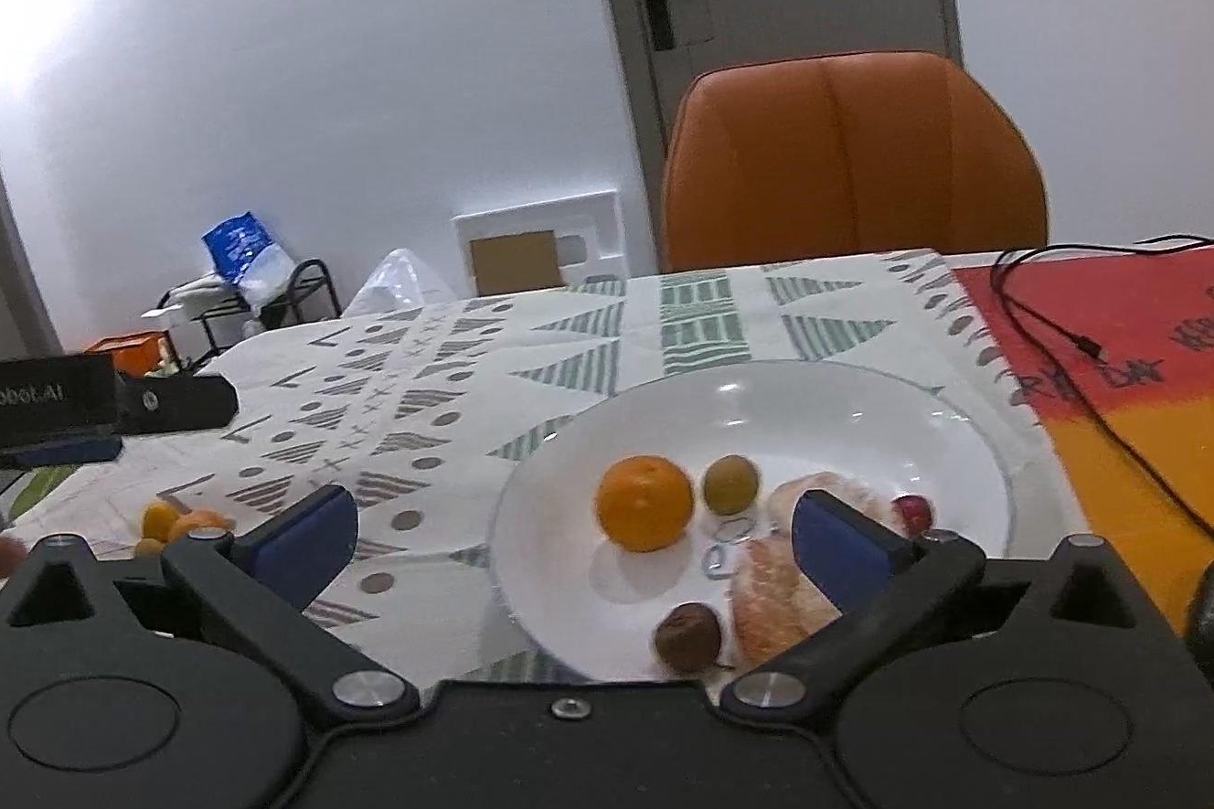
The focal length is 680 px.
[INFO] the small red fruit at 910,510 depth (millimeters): 226
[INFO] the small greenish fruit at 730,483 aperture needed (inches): 1.0
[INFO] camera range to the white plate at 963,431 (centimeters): 25.0
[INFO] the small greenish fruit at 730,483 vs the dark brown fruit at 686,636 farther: small greenish fruit
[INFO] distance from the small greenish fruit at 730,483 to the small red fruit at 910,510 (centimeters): 8.1
